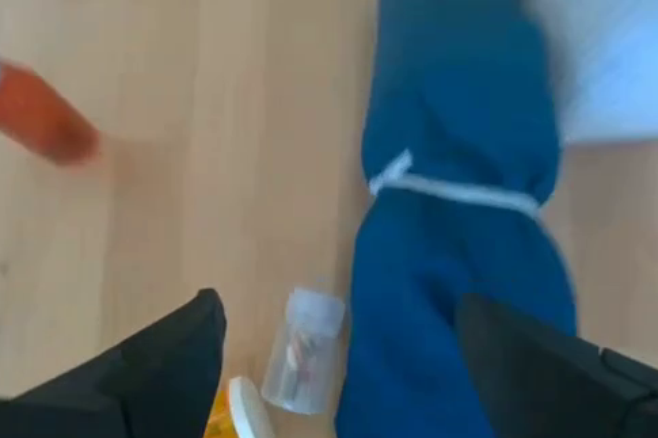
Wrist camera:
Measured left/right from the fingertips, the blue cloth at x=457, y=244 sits 6 cm to the right.
